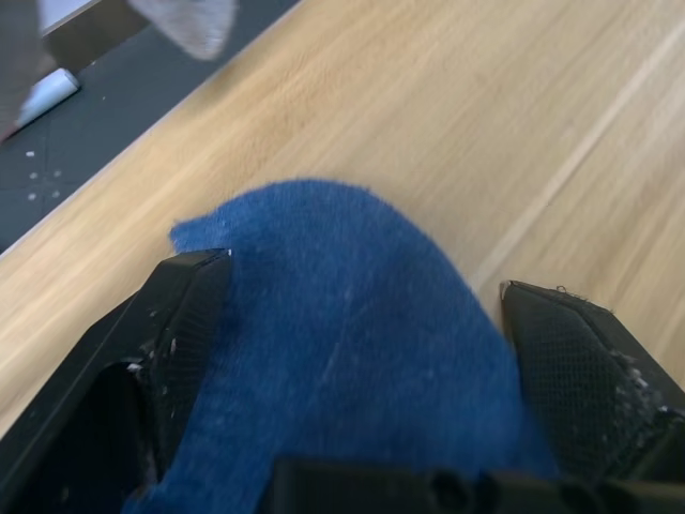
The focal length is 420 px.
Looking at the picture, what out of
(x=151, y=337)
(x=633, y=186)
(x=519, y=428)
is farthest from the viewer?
(x=633, y=186)

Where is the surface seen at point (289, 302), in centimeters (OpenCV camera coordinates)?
(-1.2, 1.1, 9.7)

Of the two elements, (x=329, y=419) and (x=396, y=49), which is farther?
(x=396, y=49)

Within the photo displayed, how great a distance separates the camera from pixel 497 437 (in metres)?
0.086

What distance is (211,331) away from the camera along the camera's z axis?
9.0cm

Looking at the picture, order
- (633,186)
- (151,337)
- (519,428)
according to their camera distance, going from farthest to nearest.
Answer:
1. (633,186)
2. (519,428)
3. (151,337)

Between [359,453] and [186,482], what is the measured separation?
0.114 feet

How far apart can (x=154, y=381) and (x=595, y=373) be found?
0.071 meters

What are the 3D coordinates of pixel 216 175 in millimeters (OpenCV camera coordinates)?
(-40, -26, 133)

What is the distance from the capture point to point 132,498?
0.067 metres

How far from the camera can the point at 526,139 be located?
13.1 cm

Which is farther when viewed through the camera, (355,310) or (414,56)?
(414,56)

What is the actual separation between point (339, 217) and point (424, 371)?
43mm

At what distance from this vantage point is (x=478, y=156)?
12.9cm

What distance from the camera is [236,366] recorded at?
95 mm

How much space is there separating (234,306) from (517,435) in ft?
0.227

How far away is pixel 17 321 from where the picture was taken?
0.391 ft

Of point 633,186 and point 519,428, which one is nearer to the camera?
point 519,428

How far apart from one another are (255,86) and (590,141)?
112mm

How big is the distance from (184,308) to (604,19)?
0.169m

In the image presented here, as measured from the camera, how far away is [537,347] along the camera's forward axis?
0.288ft

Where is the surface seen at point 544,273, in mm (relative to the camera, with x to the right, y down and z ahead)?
(54, 5, 112)

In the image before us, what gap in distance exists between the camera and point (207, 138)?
139mm
